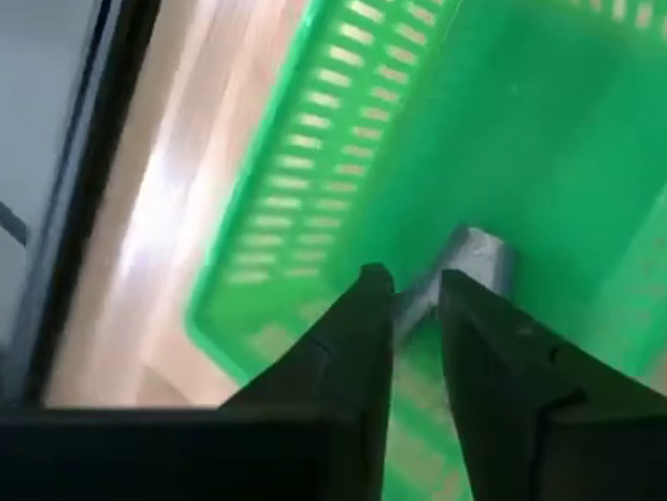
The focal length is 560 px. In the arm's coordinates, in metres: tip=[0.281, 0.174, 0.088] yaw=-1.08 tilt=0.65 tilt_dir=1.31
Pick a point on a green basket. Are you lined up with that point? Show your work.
Green basket: pixel (576, 56)
Where the gripper would land if it went straight down: (537, 267)
Gap right in the image ≈ 0.016 m
Gap up in the image ≈ 0.077 m
Image right, in the arm's axes = (cos(yaw), sin(yaw)) = (cos(-1.08), sin(-1.08)) = (0.471, -0.882)
Image up, in the arm's axes = (-sin(yaw), cos(yaw)) = (0.882, 0.471)
Move = gap right * image right + gap up * image up = 0.016 * (0.471, -0.882) + 0.077 * (0.882, 0.471) = (0.075, 0.022) m
Goal = tip + move = (0.281, 0.174) + (0.075, 0.022) = (0.356, 0.196) m
Distance to move = sqrt(0.075^2 + 0.022^2) = 0.078 m
Lined up (within 0.02 m)? 0.078 >= 0.02, so no
